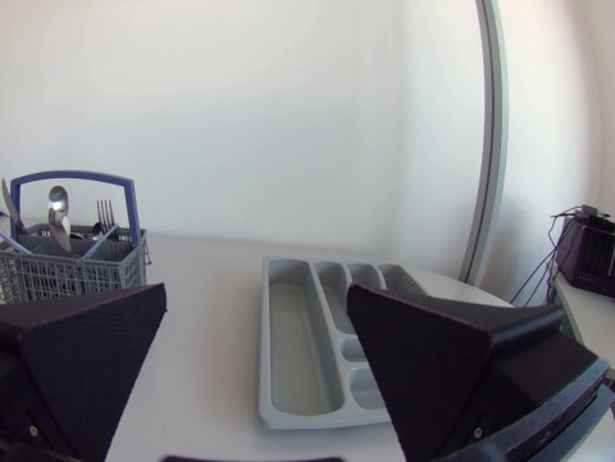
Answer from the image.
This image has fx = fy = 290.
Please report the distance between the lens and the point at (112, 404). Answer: 5.5cm
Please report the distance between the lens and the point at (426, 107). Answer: 78.3cm
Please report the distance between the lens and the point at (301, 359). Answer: 35.1cm
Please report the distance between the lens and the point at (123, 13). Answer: 57.3cm
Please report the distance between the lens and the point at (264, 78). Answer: 70.5cm
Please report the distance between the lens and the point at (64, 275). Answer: 24.1cm
